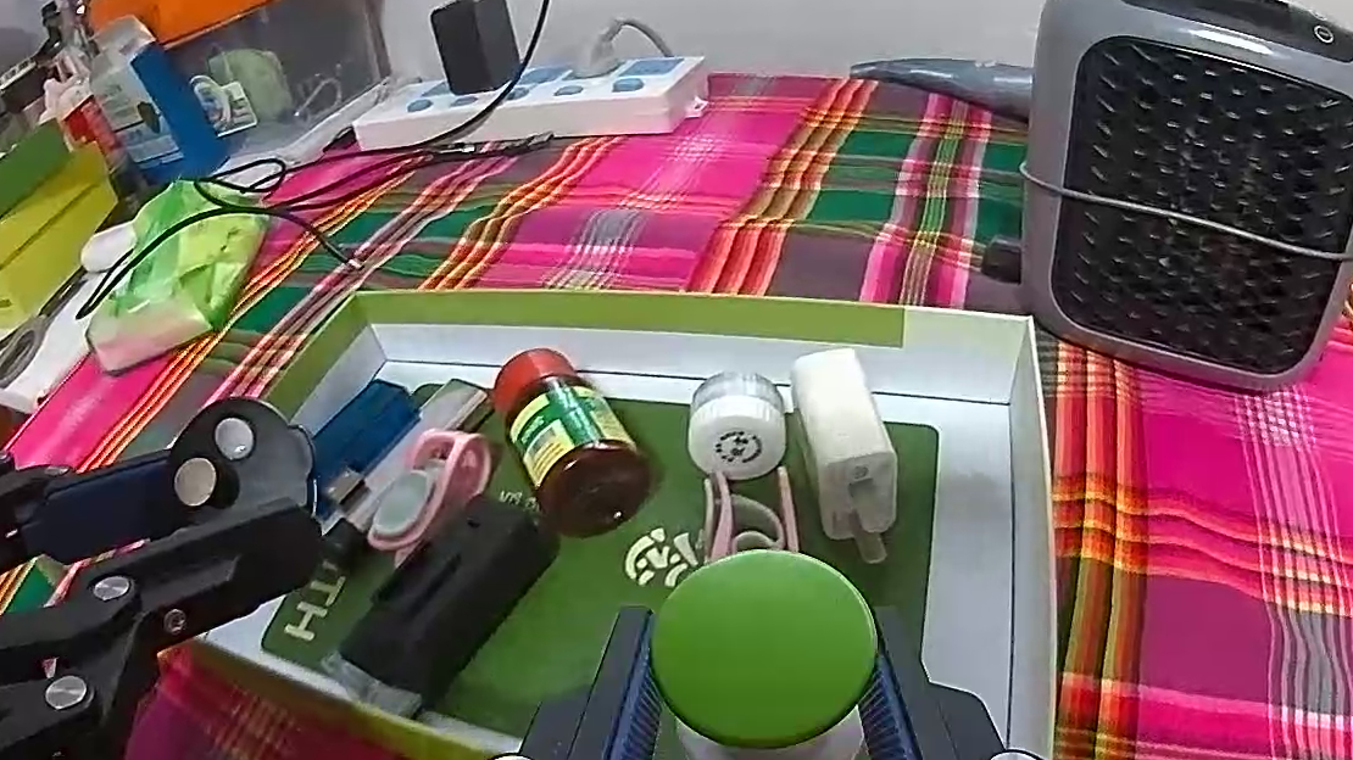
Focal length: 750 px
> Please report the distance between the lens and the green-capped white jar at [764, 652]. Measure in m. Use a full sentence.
Looking through the camera, the green-capped white jar at [764, 652] is about 0.105 meters away.
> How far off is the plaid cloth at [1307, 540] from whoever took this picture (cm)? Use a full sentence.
The plaid cloth at [1307, 540] appears at a camera distance of 18.1 centimeters.
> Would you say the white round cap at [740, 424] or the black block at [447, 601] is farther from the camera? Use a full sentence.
Of the white round cap at [740, 424] and the black block at [447, 601], the one with the larger depth is the white round cap.
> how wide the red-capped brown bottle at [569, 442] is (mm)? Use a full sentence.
In reality, the red-capped brown bottle at [569, 442] is 29 millimeters wide.
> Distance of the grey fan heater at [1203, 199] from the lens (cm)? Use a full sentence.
The distance between the lens and the grey fan heater at [1203, 199] is 18.3 centimeters.
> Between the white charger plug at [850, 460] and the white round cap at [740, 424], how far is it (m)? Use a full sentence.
As the crow flies, the white round cap at [740, 424] to the white charger plug at [850, 460] is 0.036 meters.
